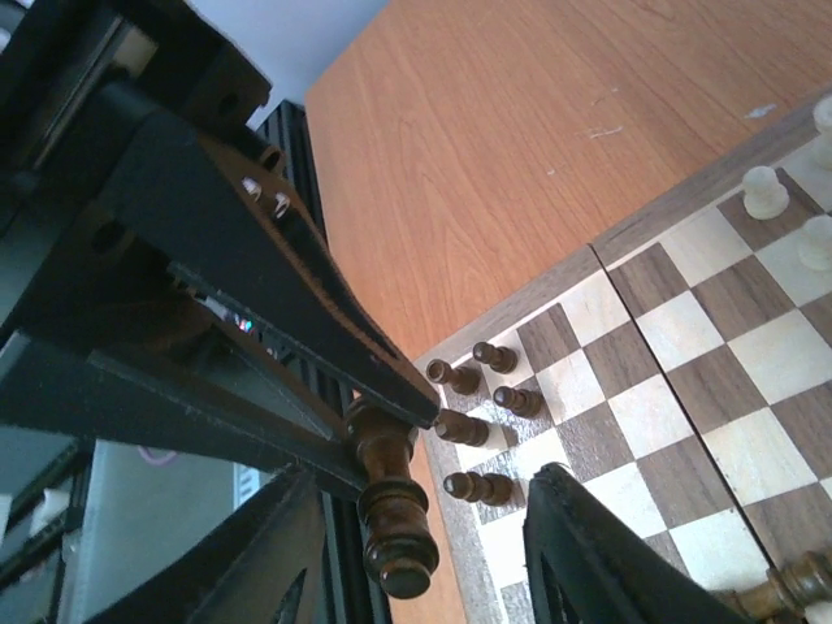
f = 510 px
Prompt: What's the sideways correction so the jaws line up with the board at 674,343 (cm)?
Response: 11.5 centimetres right to line up with the board at 674,343.

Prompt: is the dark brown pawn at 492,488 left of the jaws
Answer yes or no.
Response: No

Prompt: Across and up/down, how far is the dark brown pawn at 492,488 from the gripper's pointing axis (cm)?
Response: The sideways and vertical offset from the gripper's axis to the dark brown pawn at 492,488 is 3.5 centimetres right and 12.1 centimetres down.

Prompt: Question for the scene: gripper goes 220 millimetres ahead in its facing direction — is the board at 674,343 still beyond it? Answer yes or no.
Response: No

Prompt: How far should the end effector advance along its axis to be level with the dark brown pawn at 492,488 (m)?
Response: Around 0.123 metres to go.

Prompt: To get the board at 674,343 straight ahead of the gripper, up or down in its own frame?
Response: In the end effector's frame, the vertical direction toward the board at 674,343 is down.

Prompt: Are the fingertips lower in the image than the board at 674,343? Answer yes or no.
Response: Yes.

